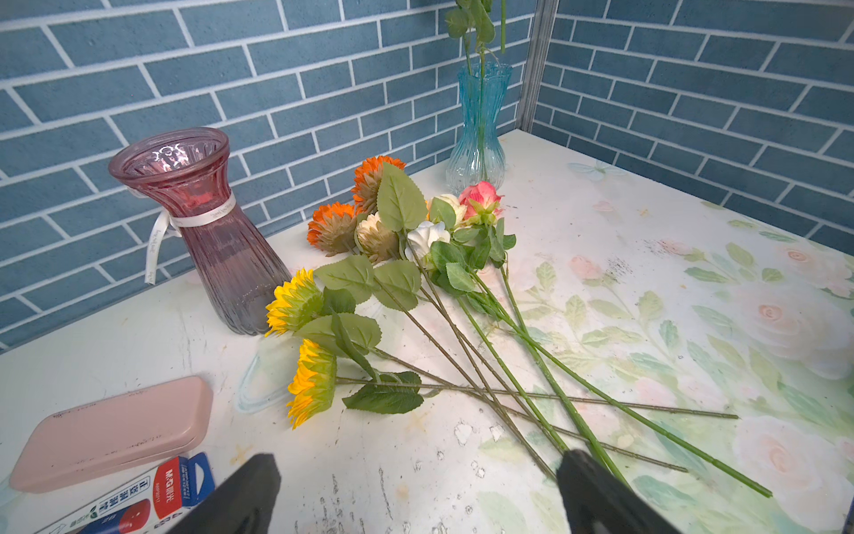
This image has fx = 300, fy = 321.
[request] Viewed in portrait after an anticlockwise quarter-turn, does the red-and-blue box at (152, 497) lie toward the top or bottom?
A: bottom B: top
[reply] A
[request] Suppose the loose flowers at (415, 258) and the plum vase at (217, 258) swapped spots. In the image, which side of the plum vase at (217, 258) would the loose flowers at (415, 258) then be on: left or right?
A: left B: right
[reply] A
